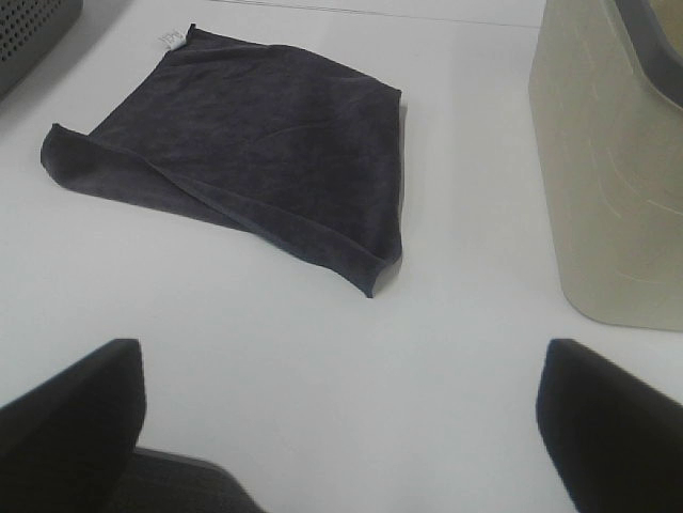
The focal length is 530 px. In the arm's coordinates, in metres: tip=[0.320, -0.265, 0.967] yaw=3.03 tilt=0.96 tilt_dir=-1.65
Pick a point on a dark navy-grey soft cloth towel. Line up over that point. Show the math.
Dark navy-grey soft cloth towel: at (269, 141)
Going straight down, the gripper lands: below the image
Gap right in the image ~ -0.074 m
Gap up in the image ~ 0.331 m
Image right, in the arm's axes = (cos(yaw), sin(yaw)) = (cos(3.03), sin(3.03)) = (-0.994, 0.111)
Image up, in the arm's axes = (-sin(yaw), cos(yaw)) = (-0.111, -0.994)
Move = gap right * image right + gap up * image up = -0.074 * (-0.994, 0.111) + 0.331 * (-0.111, -0.994) = (0.037, -0.337) m
New position = tip + move = (0.320, -0.265) + (0.037, -0.337) = (0.357, -0.602) m
Length of the move = sqrt(0.037**2 + (-0.337)**2) = 0.339 m
Lined up already (within 0.02 m)? 0.339 >= 0.02, so no
